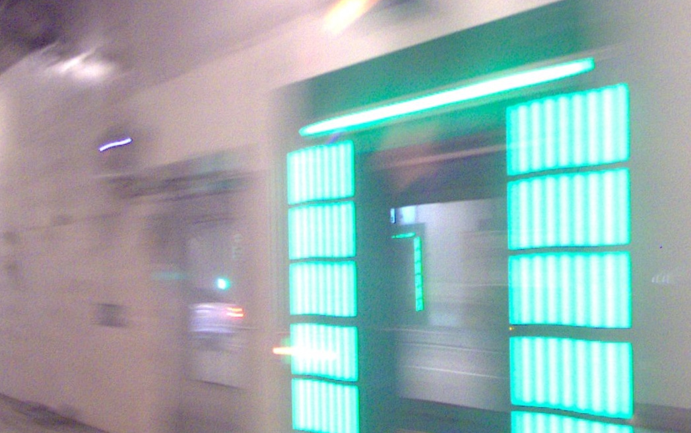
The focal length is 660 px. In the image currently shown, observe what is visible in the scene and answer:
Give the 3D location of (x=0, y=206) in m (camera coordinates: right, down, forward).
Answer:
(-4.42, -0.11, 8.54)

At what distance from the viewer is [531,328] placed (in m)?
3.49

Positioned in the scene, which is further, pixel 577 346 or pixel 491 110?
pixel 491 110

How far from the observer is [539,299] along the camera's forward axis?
3469mm

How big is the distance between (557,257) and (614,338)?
0.44 m

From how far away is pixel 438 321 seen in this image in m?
3.97

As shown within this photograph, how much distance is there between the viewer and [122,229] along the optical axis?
5.93 metres

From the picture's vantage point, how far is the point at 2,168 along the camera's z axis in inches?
333

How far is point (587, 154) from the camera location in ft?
9.72

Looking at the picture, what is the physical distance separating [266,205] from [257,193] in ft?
0.47

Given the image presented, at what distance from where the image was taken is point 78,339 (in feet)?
21.6

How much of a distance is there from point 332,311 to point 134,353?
258 centimetres

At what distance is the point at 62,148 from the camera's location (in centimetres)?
699

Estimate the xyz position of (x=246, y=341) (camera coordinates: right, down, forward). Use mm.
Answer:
(-691, 849, 4552)

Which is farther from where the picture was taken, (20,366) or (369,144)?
(20,366)

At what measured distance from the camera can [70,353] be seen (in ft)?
22.1

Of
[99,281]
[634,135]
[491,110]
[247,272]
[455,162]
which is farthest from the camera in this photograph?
[99,281]

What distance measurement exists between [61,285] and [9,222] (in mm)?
1830

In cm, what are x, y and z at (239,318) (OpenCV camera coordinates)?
(-74, 70, 457)

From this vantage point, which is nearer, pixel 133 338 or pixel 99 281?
pixel 133 338

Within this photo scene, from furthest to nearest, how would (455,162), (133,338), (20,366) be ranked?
(20,366) > (133,338) > (455,162)

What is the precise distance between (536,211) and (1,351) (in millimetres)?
7510

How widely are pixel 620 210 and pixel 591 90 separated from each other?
1.78ft
